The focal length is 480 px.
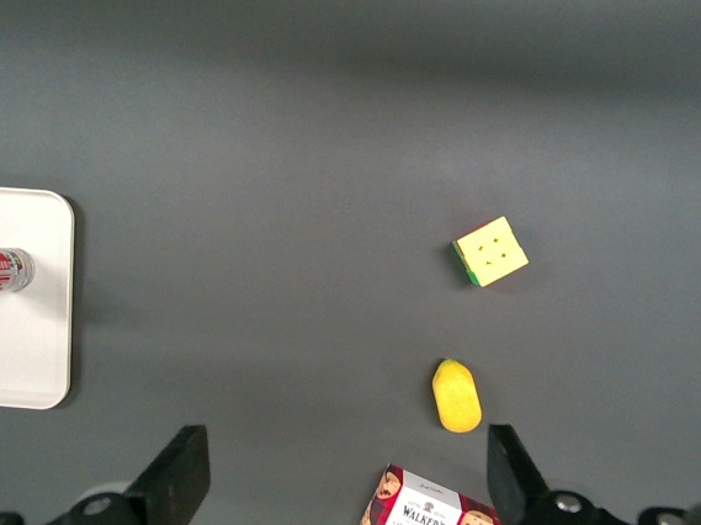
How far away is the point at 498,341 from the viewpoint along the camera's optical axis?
0.55 m

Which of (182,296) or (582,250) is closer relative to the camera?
(582,250)

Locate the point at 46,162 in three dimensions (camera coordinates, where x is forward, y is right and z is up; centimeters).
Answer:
(57.6, -35.9, 11.9)

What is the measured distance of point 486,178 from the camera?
53.9 cm

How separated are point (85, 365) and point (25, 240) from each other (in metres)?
0.17

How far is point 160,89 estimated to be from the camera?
56.3cm

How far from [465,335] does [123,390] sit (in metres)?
0.41

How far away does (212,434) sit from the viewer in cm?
57.3

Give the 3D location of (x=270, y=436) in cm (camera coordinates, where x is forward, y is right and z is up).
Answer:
(56.8, -9.5, -20.9)

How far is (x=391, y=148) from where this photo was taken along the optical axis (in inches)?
21.50

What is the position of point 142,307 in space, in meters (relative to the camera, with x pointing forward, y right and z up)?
(0.574, -0.247, -0.054)

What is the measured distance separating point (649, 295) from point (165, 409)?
0.59 metres

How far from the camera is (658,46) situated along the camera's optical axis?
1.708 feet

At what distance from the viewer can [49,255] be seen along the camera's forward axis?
579 mm

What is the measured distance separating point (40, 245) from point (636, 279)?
70.3 cm

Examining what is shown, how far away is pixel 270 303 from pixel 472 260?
23.7cm

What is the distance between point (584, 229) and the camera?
21.00 inches

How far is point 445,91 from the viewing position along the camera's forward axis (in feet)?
1.77

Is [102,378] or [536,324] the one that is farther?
[102,378]

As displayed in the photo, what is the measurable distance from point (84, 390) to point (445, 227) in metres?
0.47

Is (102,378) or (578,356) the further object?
(102,378)
